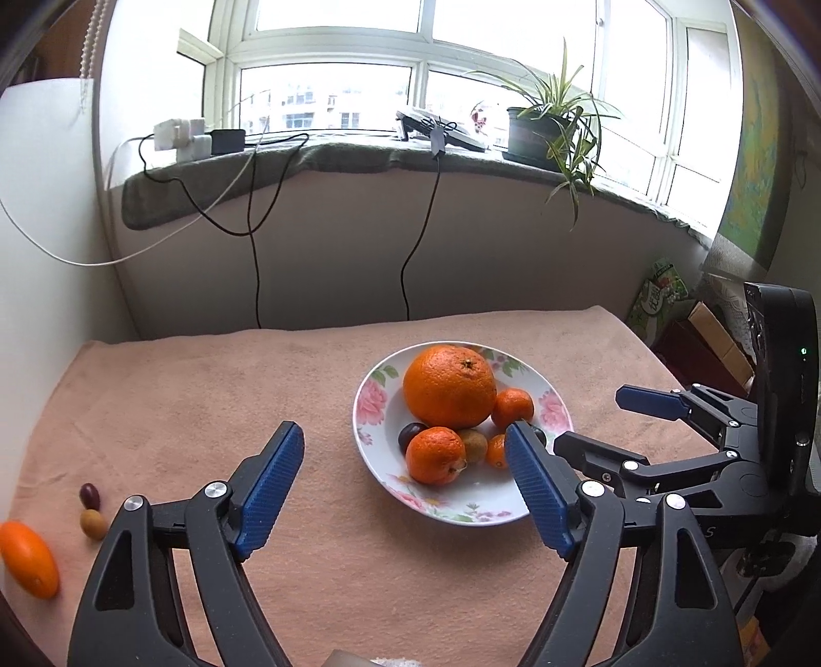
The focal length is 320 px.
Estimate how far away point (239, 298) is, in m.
0.433
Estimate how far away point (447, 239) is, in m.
0.468
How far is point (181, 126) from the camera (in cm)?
28.0
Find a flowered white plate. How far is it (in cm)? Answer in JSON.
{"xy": [483, 496], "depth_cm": 19.6}
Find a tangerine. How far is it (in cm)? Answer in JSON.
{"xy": [449, 385], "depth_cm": 22.0}
